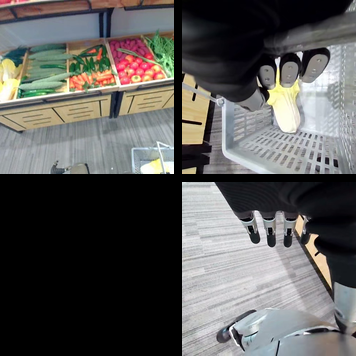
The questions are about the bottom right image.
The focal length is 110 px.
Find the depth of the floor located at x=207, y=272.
Approximately 24.9 in
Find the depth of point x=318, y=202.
Approximately 1.9 in
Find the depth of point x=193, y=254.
Approximately 26.0 in
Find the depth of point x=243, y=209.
Approximately 3.6 in
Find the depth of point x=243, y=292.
Approximately 24.5 in
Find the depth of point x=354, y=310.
Approximately 3.1 in
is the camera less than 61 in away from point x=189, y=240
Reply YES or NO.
YES
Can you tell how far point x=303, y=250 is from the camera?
Approximately 33.7 in
